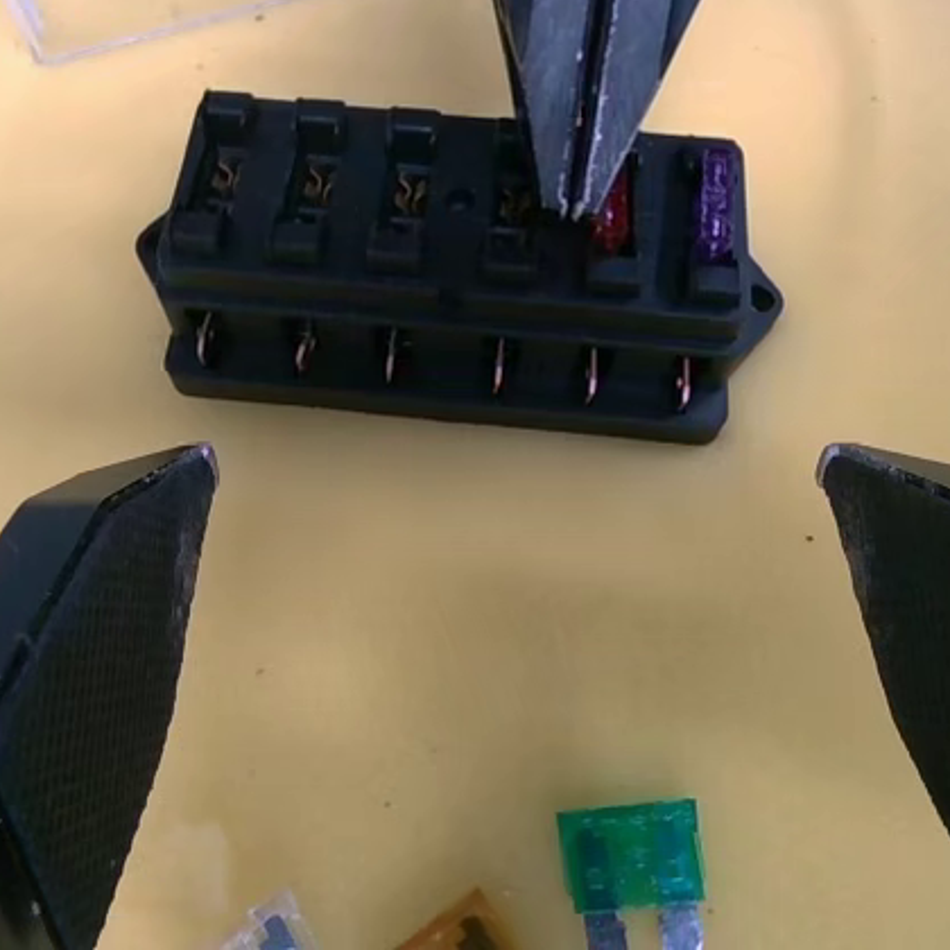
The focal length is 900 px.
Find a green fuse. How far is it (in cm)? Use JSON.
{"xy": [629, 858], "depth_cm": 10.9}
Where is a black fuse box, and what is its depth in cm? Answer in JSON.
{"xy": [349, 258], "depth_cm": 12.7}
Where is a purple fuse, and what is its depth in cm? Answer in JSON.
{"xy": [720, 163], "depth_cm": 13.0}
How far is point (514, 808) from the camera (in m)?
0.12
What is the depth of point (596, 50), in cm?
11.6
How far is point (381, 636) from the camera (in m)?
0.13
